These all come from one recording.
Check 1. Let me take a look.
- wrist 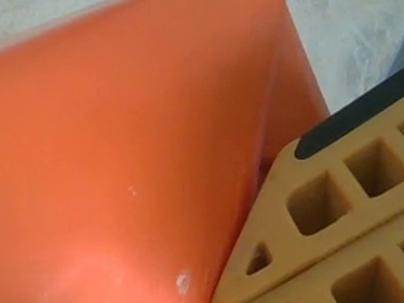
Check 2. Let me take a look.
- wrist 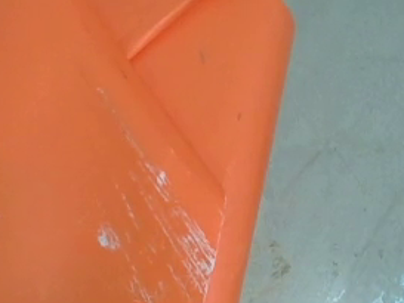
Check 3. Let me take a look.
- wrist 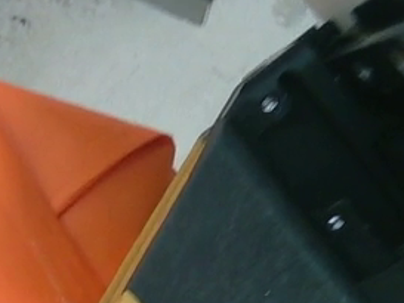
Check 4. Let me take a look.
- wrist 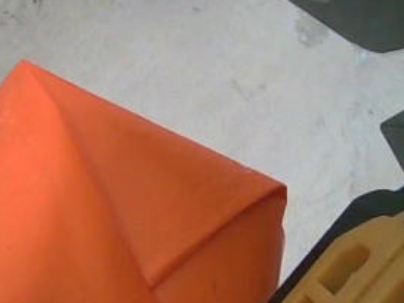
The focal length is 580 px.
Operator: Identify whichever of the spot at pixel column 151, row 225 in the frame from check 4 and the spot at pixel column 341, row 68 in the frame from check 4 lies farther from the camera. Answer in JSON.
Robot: {"answer": "spot at pixel column 341, row 68 in the frame from check 4"}
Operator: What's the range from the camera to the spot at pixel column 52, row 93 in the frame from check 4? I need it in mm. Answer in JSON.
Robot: {"answer_mm": 109}
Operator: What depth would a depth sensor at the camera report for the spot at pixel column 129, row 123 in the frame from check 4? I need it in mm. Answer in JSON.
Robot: {"answer_mm": 118}
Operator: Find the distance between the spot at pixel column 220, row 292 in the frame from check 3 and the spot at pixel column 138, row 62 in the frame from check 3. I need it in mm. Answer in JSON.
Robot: {"answer_mm": 281}
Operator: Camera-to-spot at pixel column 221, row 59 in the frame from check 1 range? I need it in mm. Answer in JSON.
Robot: {"answer_mm": 113}
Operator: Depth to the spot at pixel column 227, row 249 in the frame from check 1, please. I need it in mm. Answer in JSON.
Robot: {"answer_mm": 114}
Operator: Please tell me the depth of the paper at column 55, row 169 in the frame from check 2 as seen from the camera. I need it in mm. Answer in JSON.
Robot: {"answer_mm": 98}
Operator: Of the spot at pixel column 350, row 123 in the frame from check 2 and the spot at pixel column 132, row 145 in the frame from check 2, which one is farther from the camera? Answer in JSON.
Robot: {"answer": "spot at pixel column 350, row 123 in the frame from check 2"}
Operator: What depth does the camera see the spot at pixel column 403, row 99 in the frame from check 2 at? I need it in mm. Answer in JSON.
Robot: {"answer_mm": 340}
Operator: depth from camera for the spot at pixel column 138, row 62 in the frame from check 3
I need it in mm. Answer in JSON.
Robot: {"answer_mm": 373}
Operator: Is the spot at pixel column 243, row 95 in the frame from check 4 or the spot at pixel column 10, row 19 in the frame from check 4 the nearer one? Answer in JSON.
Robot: {"answer": "spot at pixel column 10, row 19 in the frame from check 4"}
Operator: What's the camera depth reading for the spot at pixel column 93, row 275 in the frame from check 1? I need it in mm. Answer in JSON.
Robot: {"answer_mm": 91}
